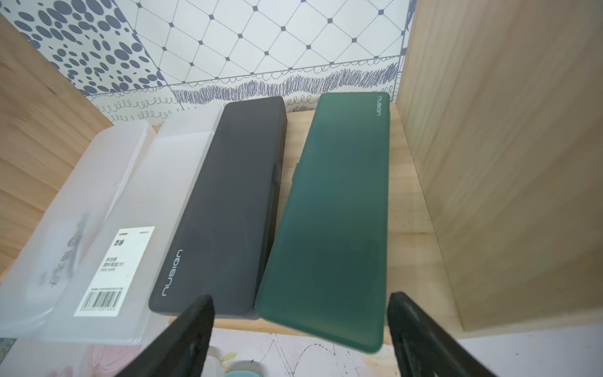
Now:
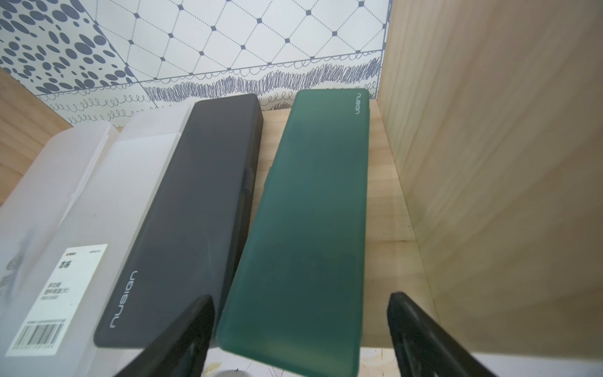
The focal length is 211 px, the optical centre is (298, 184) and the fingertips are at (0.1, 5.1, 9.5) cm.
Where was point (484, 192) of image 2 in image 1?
[500, 183]
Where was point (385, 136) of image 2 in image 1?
[404, 137]
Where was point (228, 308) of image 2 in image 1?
[264, 283]
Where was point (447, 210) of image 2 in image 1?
[465, 201]
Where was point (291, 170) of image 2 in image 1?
[318, 165]
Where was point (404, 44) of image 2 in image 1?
[426, 51]
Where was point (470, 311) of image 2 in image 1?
[485, 291]
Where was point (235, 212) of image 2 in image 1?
[267, 202]
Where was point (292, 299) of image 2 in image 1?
[321, 278]
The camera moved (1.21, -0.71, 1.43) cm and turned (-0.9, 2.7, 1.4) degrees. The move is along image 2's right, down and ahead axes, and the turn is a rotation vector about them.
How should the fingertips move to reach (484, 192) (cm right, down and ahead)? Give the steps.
In image 1: (500, 183)
Lens distortion: small
With the camera's turn undone = (500, 183) rotated by (0.9, -2.7, -1.4) degrees = (482, 175)
Shift in y = 175 - 192 = -17 px
Pixels from centre = 175 - 184 = -9 px
Depth = (focal length · move down - pixels from centre · move ahead) / shift = (211 · (-0.71) - (-9) · 1.43) / (-17) = (-149.81 - (-12.87)) / (-17) = -136.94 / (-17) = 8.1 cm
Right of the camera = (x - centre x) · depth / focal length = (484 - 298) · 8.1 / 211 = 7.1 cm
Down from the camera = (y - centre y) · depth / focal length = (192 - 184) · 8.1 / 211 = 0.3 cm
From the fingertips = (right, down, depth) - fingertips = (7.1, 0.3, 8.1) - (0.1, 5.1, 9.5) = (7.0, -4.8, -1.4) cm
Between the fingers? no
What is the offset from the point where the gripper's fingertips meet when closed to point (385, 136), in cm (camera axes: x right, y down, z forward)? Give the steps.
In image 1: (404, 137)
Lens distortion: small
With the camera's turn undone = (404, 137) rotated by (0.9, -2.7, -1.4) degrees = (391, 132)
Shift in x = 391 - 385 = 6 px, too small to triangulate
Depth by eye ≈ 19.3 cm
Right of the camera ≈ 8.0 cm
Down from the camera ≈ -4.0 cm
From the fingertips = (right, down, depth) - fingertips = (8.0, -4.0, 19.3) - (0.1, 5.1, 9.5) = (7.9, -9.1, 9.8) cm
Between the fingers? no
